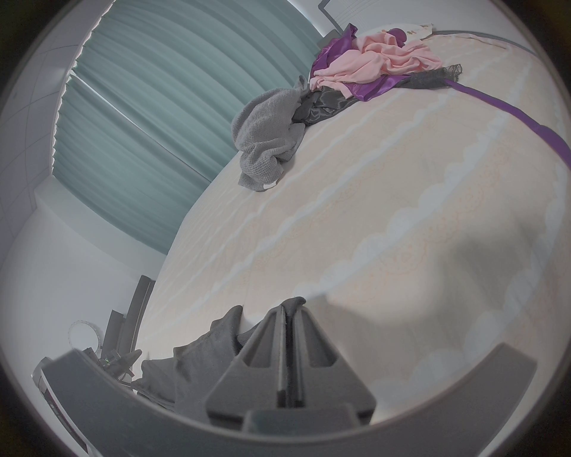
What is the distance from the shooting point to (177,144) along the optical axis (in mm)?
1149

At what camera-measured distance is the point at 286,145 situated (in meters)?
0.260

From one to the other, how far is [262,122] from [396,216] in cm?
26.0

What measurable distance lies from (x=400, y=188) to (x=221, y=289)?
0.744ft

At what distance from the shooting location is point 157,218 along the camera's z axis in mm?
1720

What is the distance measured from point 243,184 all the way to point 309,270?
0.719ft

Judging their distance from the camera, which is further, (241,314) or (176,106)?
(176,106)

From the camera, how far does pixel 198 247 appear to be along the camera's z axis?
366 mm

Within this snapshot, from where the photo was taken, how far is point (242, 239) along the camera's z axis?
22.3 centimetres

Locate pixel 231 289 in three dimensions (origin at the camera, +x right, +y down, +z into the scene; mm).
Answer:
(-66, 75, 175)

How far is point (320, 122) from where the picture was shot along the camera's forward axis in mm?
274

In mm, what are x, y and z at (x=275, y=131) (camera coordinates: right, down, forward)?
(-18, -180, 259)

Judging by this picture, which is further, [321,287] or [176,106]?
[176,106]

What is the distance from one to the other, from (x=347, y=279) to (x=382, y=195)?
0.070 metres

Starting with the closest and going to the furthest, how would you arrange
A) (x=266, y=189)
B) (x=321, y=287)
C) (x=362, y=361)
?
(x=362, y=361), (x=321, y=287), (x=266, y=189)

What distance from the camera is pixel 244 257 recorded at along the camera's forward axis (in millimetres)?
193

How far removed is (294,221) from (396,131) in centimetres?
15.0

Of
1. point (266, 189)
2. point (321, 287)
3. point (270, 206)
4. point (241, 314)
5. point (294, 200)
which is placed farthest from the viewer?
point (266, 189)

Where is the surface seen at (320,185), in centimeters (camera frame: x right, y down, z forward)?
(3.9, -4.7, 16.4)

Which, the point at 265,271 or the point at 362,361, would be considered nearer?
the point at 362,361

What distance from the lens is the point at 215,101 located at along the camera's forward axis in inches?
37.70

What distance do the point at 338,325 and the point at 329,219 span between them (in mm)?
83

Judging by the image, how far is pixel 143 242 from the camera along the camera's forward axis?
6.356 ft
